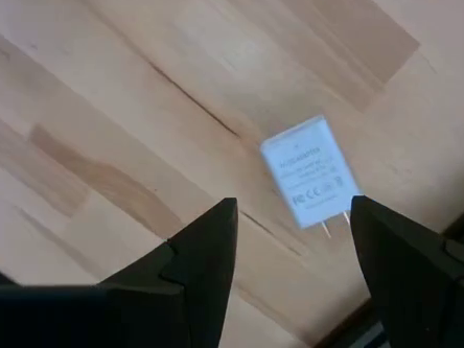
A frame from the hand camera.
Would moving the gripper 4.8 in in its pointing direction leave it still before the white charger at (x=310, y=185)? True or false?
false
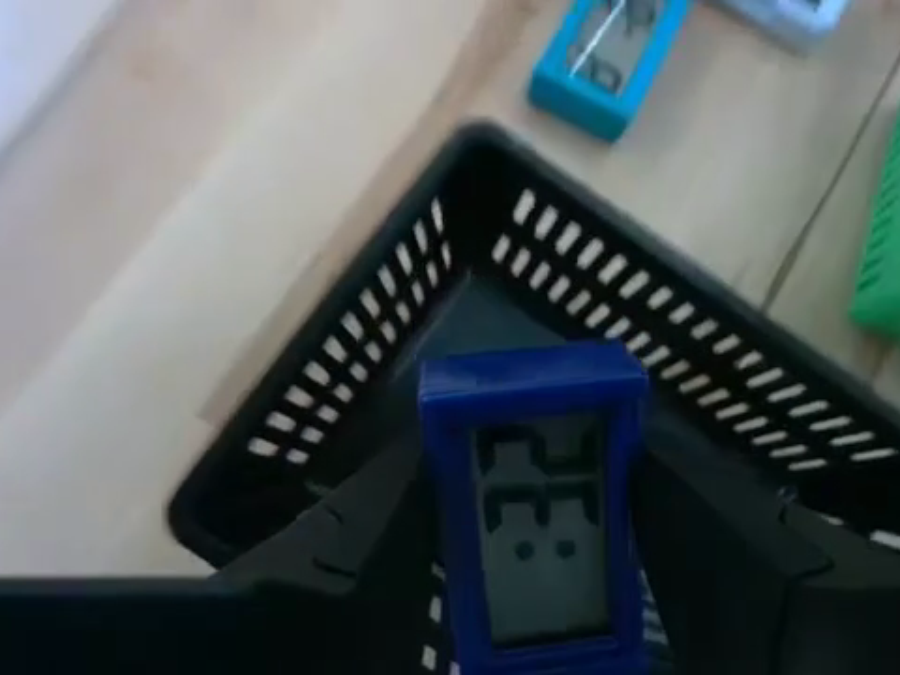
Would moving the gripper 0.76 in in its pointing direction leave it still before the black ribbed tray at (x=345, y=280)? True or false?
true
